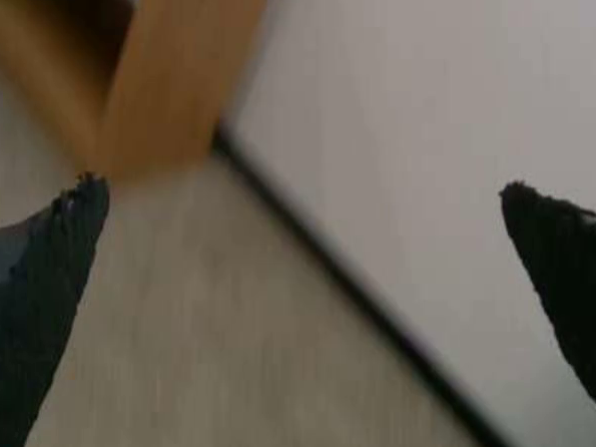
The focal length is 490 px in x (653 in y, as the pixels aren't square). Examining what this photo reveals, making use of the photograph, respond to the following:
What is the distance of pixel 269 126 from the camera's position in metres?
1.065

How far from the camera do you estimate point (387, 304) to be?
1.018m

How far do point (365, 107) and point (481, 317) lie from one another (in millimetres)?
368

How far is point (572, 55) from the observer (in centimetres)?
80.1

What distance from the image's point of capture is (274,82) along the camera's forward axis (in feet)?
3.416

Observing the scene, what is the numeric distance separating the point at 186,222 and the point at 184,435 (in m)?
0.299

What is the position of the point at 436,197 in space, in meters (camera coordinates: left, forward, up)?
(-0.256, 0.935, 0.037)

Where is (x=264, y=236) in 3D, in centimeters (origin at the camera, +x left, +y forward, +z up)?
(6.5, 91.5, -1.7)

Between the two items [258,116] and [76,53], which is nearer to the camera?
[76,53]

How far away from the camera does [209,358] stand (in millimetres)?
671

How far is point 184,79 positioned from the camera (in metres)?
0.868

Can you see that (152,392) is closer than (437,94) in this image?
Yes

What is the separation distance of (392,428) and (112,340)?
459 mm

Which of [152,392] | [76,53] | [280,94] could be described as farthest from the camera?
[280,94]

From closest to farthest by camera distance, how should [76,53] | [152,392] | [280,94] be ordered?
1. [152,392]
2. [76,53]
3. [280,94]

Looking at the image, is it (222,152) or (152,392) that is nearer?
(152,392)

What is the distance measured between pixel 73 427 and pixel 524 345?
761 millimetres

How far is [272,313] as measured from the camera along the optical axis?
31.68 inches

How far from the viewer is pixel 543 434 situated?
3.046 feet

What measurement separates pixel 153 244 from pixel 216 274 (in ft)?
0.352

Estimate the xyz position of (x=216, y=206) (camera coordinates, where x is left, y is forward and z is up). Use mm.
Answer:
(150, 883, 23)

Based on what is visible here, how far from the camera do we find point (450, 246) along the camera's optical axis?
940mm

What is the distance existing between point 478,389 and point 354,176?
0.387 meters
